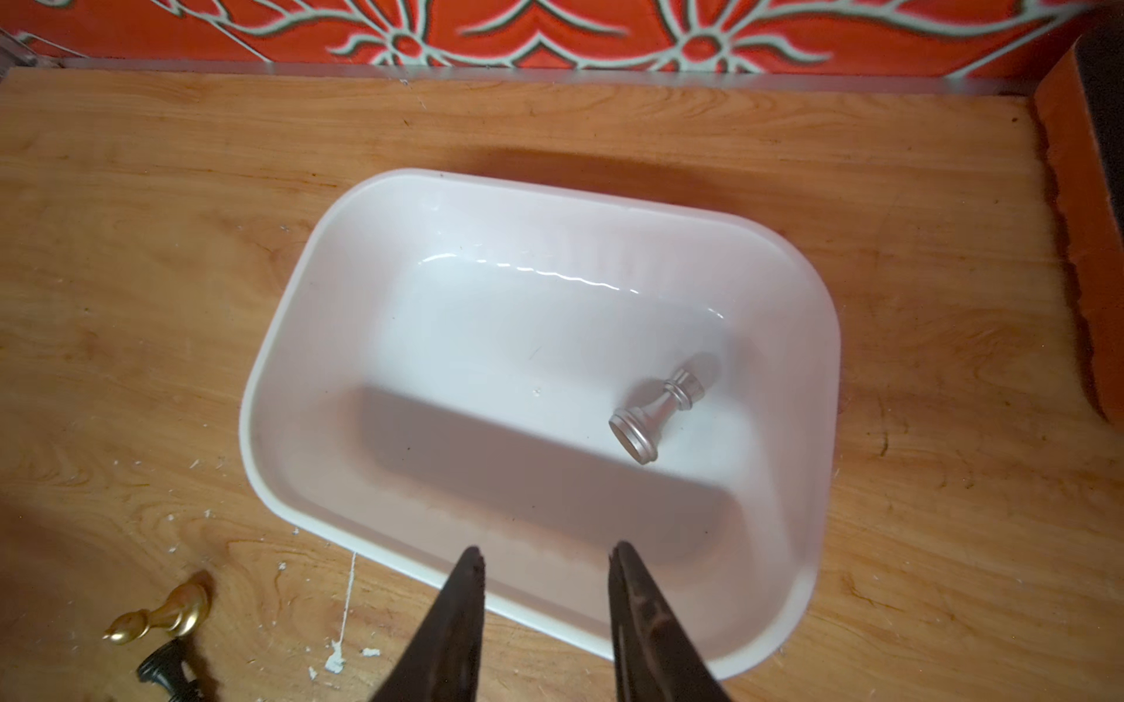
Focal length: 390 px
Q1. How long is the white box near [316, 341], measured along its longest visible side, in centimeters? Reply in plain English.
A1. It's about 24.9 cm long.

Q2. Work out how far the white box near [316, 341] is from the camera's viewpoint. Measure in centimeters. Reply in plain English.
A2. It's 21.5 cm away.

